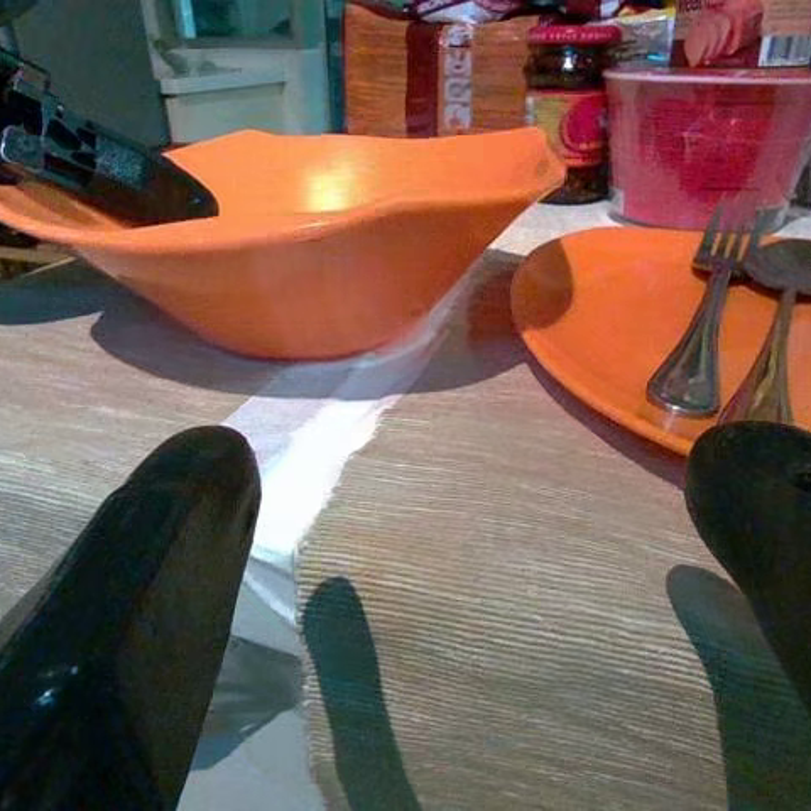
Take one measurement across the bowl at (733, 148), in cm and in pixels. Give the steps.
Actual size: about 10.4 cm
Opposite edges: (610, 148), (809, 149)
Size in pixels = sqrt((809 - 610)^2 + (149 - 148)^2) = 199 px
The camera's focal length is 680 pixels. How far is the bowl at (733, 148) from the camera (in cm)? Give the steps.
Distance = focal length * actual size / size in pixels = 680 * 10.4 / 199 = 35.5 cm
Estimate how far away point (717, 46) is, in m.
0.344
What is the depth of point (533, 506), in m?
0.156
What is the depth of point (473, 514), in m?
0.154
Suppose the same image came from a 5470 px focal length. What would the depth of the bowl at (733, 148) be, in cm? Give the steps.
Distance = focal length * actual size / size in pixels = 5470 * 10.4 / 199 = 285.9 cm
